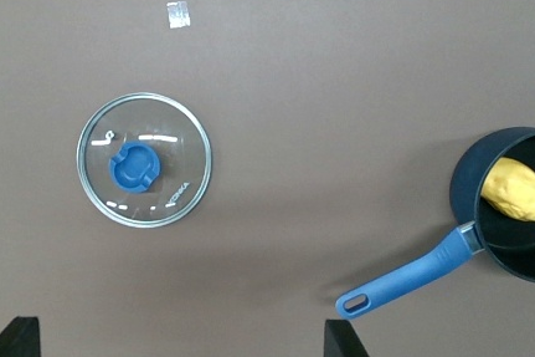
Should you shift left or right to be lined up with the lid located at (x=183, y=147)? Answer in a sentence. Compared with the jaws, the lid located at (x=183, y=147) is off to the left.
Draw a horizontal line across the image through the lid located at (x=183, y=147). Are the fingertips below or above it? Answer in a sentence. The fingertips appear below the lid located at (x=183, y=147) in the image.
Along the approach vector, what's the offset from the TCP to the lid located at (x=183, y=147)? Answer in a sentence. The gripper's remaining advance to be level with the lid located at (x=183, y=147) is 44.8cm.
